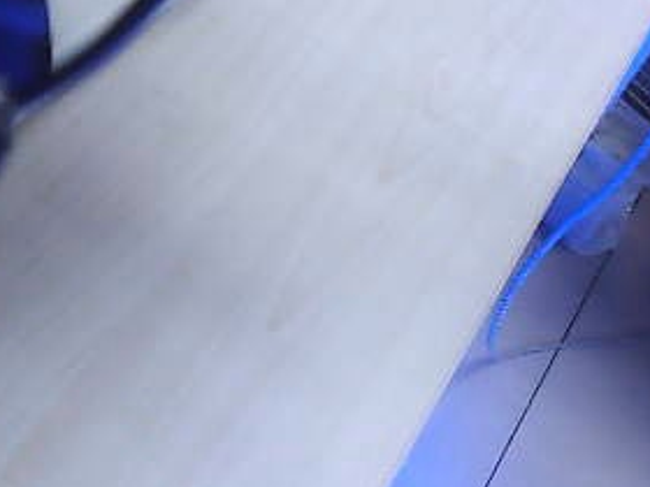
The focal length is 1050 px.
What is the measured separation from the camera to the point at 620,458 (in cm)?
123.7

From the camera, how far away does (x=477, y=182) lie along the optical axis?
1.287ft

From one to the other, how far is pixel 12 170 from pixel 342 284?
116 mm

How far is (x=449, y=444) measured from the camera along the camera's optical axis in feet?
3.902

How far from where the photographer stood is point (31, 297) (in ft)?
1.055

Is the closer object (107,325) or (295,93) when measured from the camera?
(107,325)

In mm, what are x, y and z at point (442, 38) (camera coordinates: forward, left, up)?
(427, -46, 82)

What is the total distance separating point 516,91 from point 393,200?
80 mm

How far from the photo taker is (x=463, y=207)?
1.262 ft

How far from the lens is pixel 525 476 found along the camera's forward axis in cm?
119.2

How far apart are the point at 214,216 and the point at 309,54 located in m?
0.086

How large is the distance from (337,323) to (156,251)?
0.210 ft

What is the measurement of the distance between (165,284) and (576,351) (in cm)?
103.6

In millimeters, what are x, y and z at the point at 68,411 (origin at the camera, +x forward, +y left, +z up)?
(305, 76, -50)

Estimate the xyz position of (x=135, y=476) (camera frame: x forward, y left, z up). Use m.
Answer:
(0.300, 0.055, -0.068)

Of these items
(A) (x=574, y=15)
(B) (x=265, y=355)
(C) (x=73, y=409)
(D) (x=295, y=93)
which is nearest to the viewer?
(C) (x=73, y=409)

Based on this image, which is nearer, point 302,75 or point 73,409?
point 73,409

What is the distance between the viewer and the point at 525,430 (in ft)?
4.016

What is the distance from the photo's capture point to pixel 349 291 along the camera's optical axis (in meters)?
0.353

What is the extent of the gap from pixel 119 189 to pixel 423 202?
10.9cm

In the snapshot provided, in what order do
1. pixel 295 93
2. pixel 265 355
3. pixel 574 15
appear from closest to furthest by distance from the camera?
pixel 265 355, pixel 295 93, pixel 574 15

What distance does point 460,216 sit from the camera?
38.2cm
